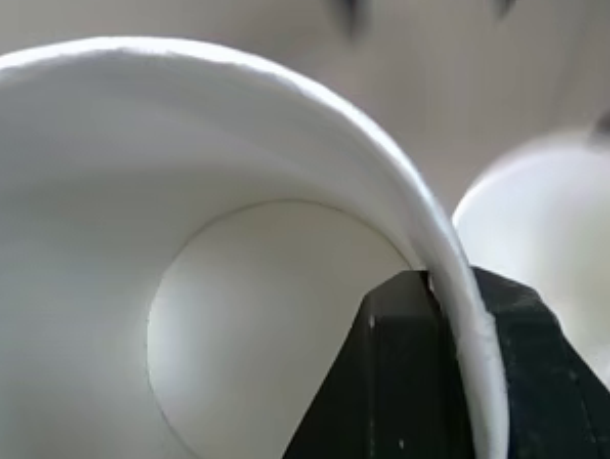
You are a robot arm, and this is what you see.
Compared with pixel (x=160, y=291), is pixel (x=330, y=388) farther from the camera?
No.

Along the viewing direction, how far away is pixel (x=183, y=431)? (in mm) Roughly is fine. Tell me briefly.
About 141mm from the camera.

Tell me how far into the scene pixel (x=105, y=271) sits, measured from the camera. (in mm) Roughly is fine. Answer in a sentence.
That's 128mm.

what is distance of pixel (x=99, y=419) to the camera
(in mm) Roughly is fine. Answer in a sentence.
Pixel (x=99, y=419) sits about 133mm away.

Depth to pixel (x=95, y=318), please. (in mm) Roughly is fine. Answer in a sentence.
Pixel (x=95, y=318) sits about 131mm away.

